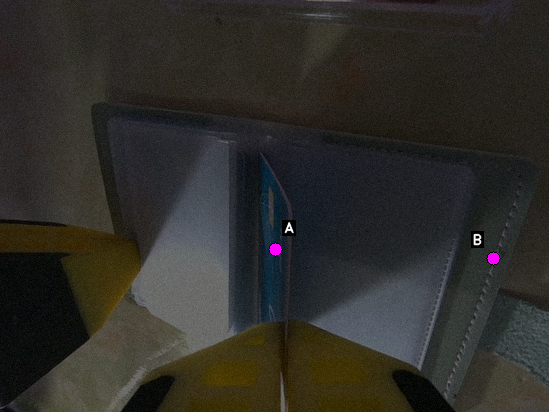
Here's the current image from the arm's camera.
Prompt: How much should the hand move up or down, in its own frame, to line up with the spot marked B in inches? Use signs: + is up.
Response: 0.7

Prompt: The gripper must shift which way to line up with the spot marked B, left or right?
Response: right

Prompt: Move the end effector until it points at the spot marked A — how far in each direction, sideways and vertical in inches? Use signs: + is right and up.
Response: (-0.1, 0.6)

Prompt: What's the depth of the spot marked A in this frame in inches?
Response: 4.2

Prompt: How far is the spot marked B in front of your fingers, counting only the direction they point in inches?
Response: 0.5

